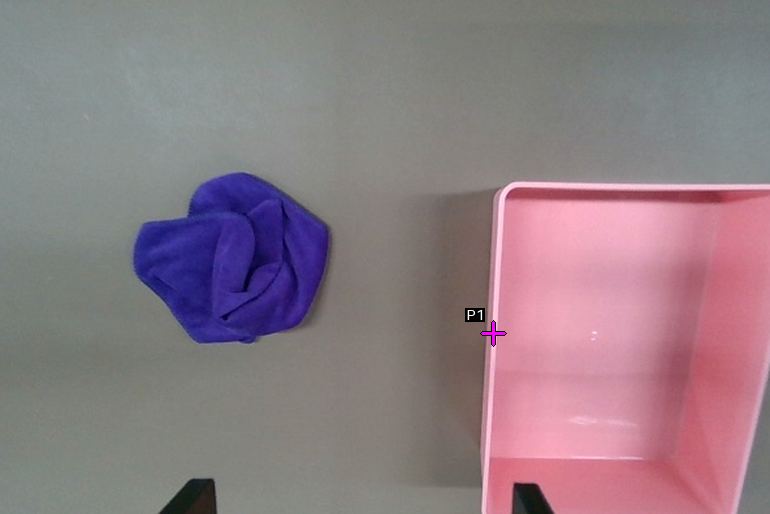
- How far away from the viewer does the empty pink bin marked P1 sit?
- 43.8 centimeters
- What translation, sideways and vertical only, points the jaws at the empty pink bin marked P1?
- right 9.2 centimeters, then up 0.6 centimeters
